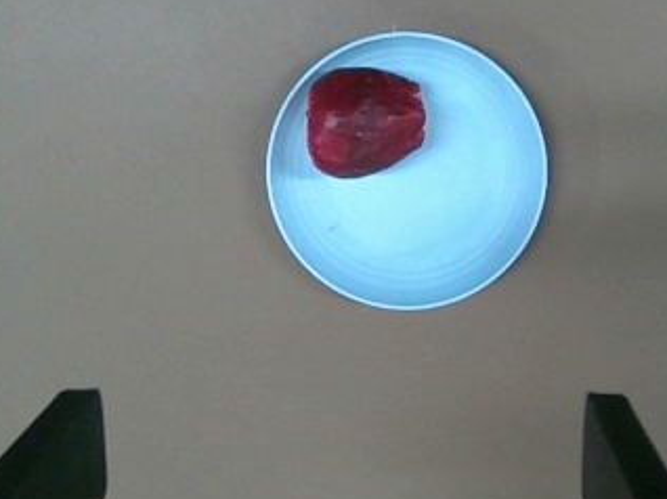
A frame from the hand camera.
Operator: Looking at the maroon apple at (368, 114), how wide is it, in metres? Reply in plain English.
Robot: The true width of the maroon apple at (368, 114) is 0.073 m.
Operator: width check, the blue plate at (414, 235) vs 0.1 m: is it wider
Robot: yep
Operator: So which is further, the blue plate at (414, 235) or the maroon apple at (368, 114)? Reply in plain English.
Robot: Of the two, the blue plate at (414, 235) and the maroon apple at (368, 114), the farther is the blue plate.
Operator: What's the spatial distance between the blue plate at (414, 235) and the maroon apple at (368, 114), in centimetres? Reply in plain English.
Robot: The direct distance between the blue plate at (414, 235) and the maroon apple at (368, 114) works out to 13.4 cm.
